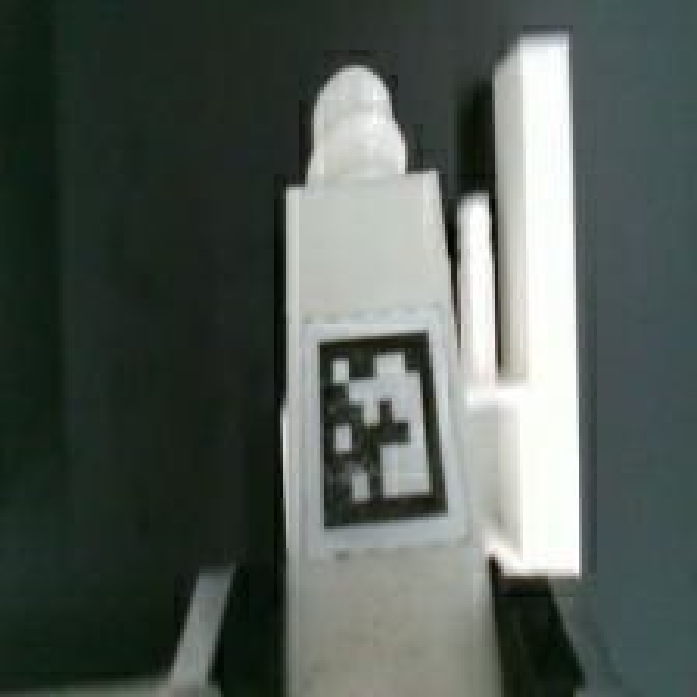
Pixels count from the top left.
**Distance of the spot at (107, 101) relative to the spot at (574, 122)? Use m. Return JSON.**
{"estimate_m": 0.206}

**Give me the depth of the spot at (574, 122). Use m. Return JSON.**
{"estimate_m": 0.227}

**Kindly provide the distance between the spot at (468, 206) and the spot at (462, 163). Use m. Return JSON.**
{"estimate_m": 0.019}

